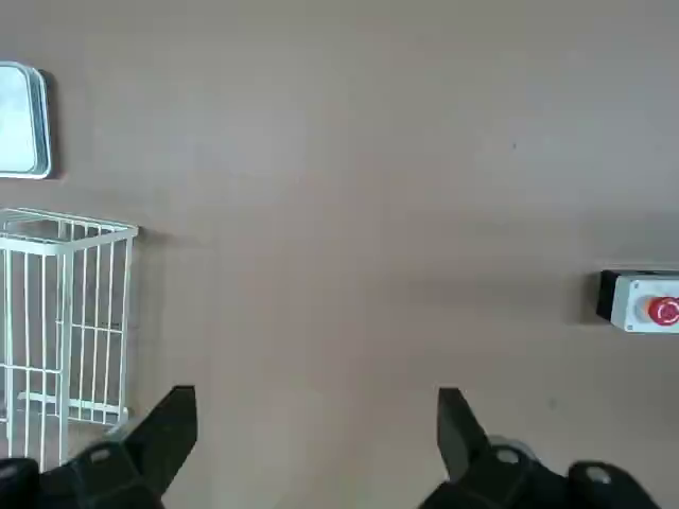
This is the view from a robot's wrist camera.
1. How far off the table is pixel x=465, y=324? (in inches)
0.0 inches.
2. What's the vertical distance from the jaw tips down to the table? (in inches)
17.6 inches.
